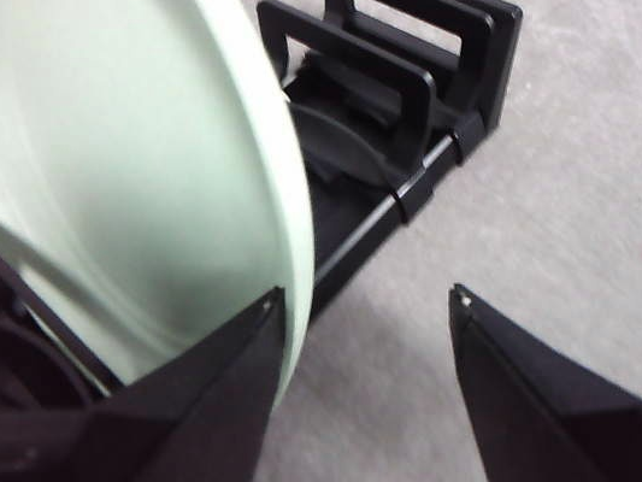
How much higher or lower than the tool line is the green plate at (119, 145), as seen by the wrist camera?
up by 1.0 inches
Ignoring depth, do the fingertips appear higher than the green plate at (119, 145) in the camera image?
no
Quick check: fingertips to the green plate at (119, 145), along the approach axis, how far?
approximately 2.4 inches
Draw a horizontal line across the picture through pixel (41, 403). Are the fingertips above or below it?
above
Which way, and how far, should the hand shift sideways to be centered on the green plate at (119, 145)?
left by 3.1 inches
